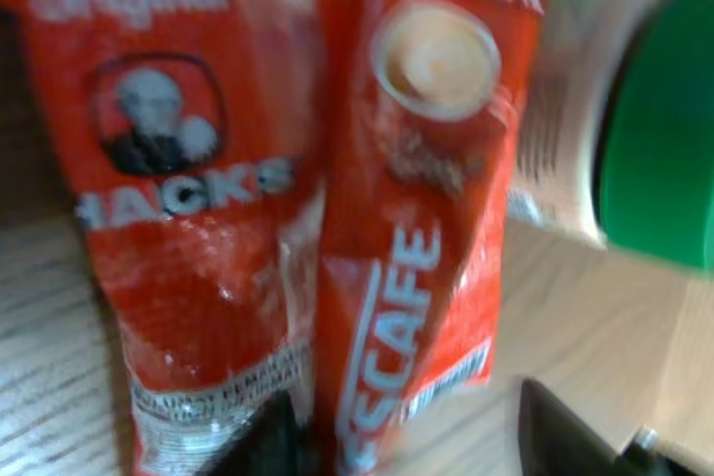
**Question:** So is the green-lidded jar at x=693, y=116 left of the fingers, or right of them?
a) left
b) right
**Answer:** b

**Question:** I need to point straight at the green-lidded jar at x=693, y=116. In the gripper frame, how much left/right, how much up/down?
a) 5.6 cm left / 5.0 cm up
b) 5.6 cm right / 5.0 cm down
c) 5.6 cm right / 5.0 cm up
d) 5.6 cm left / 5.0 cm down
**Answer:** c

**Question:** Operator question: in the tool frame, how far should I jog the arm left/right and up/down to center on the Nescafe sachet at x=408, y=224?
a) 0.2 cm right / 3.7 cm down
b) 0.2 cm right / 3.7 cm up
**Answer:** b

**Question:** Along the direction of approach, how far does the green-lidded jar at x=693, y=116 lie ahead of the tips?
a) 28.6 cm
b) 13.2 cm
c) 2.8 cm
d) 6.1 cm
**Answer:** c

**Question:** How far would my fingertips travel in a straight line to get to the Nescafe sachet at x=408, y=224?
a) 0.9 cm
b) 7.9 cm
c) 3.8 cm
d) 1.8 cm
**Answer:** c

